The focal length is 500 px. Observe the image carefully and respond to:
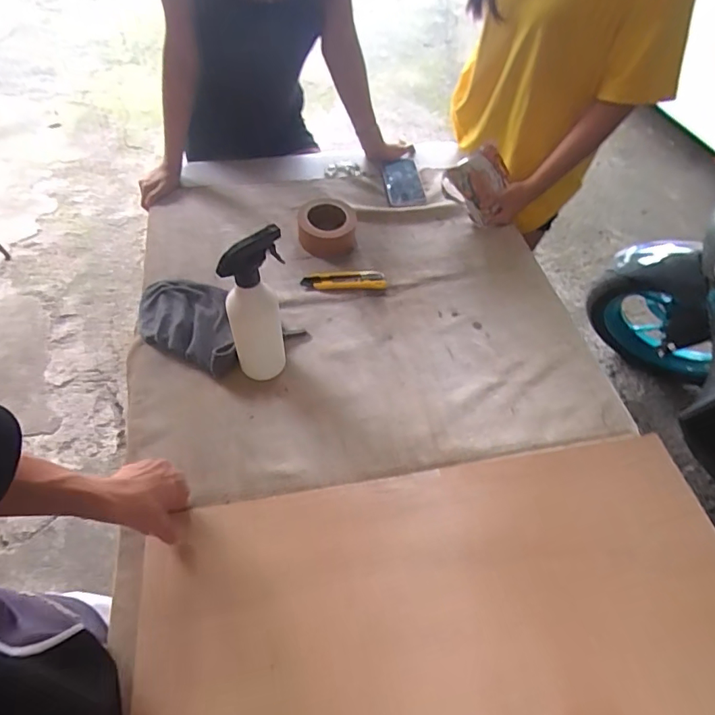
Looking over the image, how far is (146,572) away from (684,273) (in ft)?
4.802

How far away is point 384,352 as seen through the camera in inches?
31.20

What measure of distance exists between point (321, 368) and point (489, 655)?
423 mm

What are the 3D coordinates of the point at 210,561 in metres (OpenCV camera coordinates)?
(-0.173, 0.238, 0.594)

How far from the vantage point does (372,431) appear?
2.321 ft

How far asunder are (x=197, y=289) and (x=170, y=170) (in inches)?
12.36

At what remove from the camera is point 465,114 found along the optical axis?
1060mm

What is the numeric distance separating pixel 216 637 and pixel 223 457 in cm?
21.0

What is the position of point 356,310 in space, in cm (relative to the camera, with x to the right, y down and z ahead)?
(-0.1, -7.9, 84.3)

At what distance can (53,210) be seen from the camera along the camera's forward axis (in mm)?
2198

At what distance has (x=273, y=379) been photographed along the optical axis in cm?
74.7

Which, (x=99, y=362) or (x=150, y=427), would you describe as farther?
(x=99, y=362)

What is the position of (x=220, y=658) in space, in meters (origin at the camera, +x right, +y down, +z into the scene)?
(-0.144, 0.316, 0.537)

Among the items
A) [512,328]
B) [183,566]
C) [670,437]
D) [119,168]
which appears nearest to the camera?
[183,566]

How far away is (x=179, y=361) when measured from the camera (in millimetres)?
755

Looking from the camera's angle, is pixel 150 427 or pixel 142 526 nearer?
pixel 142 526

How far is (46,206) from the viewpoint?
2.219 meters

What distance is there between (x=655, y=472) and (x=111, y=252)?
206.3 centimetres

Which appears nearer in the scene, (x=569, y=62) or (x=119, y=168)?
(x=569, y=62)

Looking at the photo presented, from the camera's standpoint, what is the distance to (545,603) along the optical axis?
0.565m

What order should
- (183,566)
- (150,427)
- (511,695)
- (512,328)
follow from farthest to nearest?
(512,328) → (150,427) → (183,566) → (511,695)

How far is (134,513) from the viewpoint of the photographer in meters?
0.513

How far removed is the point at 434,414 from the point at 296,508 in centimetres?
23.3
